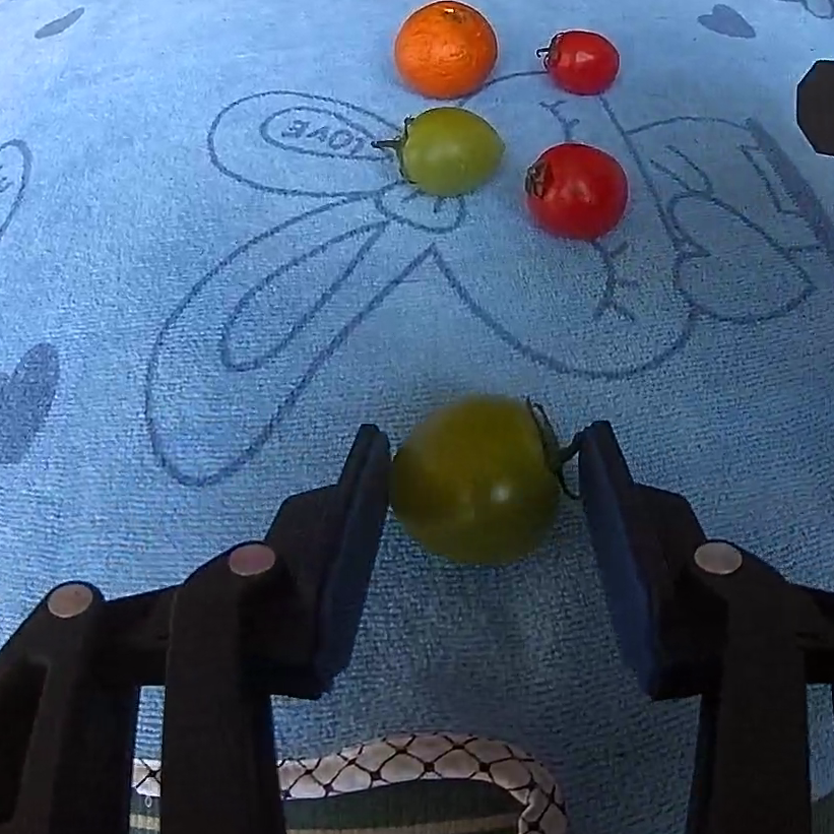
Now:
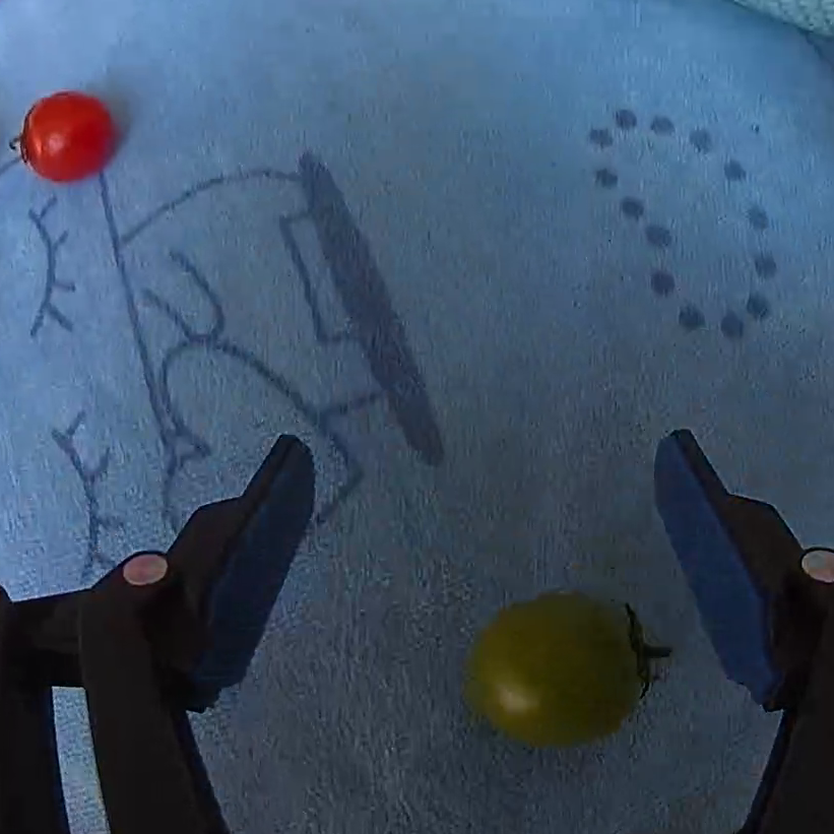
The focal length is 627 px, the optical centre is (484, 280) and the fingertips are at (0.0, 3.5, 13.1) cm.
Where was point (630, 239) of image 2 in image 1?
out of view
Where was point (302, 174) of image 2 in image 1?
[749, 128]
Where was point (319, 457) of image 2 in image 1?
[787, 272]
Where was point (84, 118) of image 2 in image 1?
[606, 50]
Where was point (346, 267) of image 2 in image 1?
[789, 180]
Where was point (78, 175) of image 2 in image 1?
[586, 90]
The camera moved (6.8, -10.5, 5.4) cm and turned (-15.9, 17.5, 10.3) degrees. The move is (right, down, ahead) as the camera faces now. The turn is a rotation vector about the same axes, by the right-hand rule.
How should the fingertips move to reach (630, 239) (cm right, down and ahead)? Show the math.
Match in image 1: out of view, so can't triangulate
Depth ≈ 17.1 cm
Right of the camera = (x − centre x) × depth ÷ focal length = (630 − 484) × 17.1 ÷ 627 = 4.0 cm
Down from the camera = (y − centre y) × depth ÷ focal length = (239 − 280) × 17.1 ÷ 627 = -1.1 cm
Offset = (right, down, depth) − fingertips = (4.0, -1.1, 17.1) − (0.0, 3.5, 13.1) = (4.0, -4.6, 4.0) cm
Between the fingers? no
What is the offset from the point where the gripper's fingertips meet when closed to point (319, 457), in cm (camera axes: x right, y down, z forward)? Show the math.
Match in image 1: (787, 272)
Lens distortion: significant, but it mostly cancels in the depth
Without the rotation = (787, 272) rotated by (15.9, -17.5, -10.3) degrees = (563, 65)
Shift in y = 65 − 457 = -392 px
Pixels from centre = 65 − 280 = -215 px
Depth = (focal length × move down − pixels from centre × move ahead) ÷ shift = (627 × (-10.5) − (-215) × 5.4) ÷ (-392) = (-6583.5 − (-1161)) ÷ (-392) = -5422.5 ÷ (-392) = 13.8 cm
Right of the camera ≈ -3.8 cm
Down from the camera ≈ 4.1 cm
Offset = (right, down, depth) − fingertips = (-3.8, 4.1, 13.8) − (0.0, 3.5, 13.1) = (-3.8, 0.6, 0.7) cm
Between the fingers? maybe
